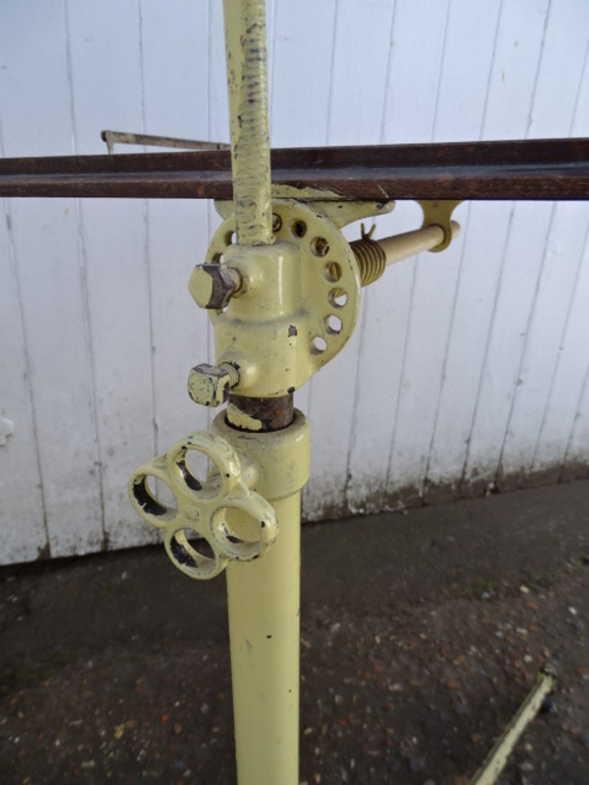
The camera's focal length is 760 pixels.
When you look at this picture and think about how far things are from the camera, which would you say is nearer, the thin metal rod located at <157, 141> or the clamp mechanism located at <206, 506>?
=> the clamp mechanism
How far does the hex bolt located at <214, 285> lie from the point of view of this shot (centimetres)?
=> 36.6 cm
For the metal bracket located at <284, 298> and the metal support tube located at <414, 242>, which is farther from the camera?
=> the metal support tube
Check: pixel <276, 455> nearer than 100 cm to camera? Write 1 for yes and 0 for no.
=> 1
If you measured straight from the metal bracket located at <284, 298> to the hex bolt located at <214, 285> with a ruler, what would you get (centimetres)?
=> 5.1 cm
Going by depth from the camera, is pixel <150, 387> the nearer one relative to pixel <395, 190>? Write 1 for yes and 0 for no.
=> 0
Depth to pixel <385, 656>, please. [centimetres]
=> 85.3 cm
